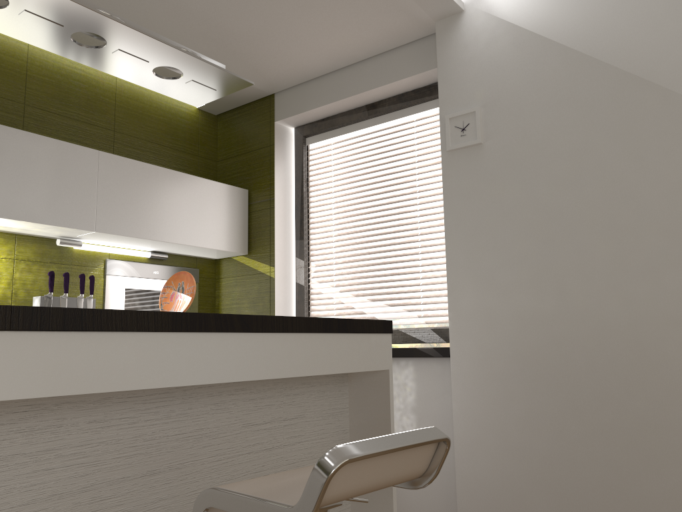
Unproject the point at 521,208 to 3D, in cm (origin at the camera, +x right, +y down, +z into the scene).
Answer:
(81, -21, 264)

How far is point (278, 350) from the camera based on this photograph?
1864 mm

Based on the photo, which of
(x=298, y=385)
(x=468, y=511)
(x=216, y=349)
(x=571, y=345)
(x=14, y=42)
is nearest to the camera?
(x=216, y=349)

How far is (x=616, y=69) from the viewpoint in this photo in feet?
8.06

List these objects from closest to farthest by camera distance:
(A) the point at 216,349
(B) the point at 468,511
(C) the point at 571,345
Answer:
(A) the point at 216,349 < (C) the point at 571,345 < (B) the point at 468,511

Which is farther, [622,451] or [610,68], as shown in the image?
[610,68]

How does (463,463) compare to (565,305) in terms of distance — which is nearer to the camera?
(565,305)

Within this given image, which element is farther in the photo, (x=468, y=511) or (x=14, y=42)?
(x=14, y=42)

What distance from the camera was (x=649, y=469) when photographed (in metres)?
2.23

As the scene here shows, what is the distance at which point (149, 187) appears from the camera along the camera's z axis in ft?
10.8

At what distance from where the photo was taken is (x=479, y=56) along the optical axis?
2856 millimetres

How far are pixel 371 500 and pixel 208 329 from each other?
1.14m

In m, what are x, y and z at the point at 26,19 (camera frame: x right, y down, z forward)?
(-0.91, -0.68, 1.71)

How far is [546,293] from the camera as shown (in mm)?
2535

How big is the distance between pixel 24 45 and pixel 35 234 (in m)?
1.03

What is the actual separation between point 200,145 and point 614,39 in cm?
264

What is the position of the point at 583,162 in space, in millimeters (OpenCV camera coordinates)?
(1027, -396, 2497)

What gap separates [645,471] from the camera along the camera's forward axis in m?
2.24

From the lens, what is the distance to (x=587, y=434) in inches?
93.4

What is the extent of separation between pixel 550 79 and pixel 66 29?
1954mm

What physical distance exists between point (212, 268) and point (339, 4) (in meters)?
1.95

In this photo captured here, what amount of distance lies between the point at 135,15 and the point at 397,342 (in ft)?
7.09

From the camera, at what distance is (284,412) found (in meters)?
2.14
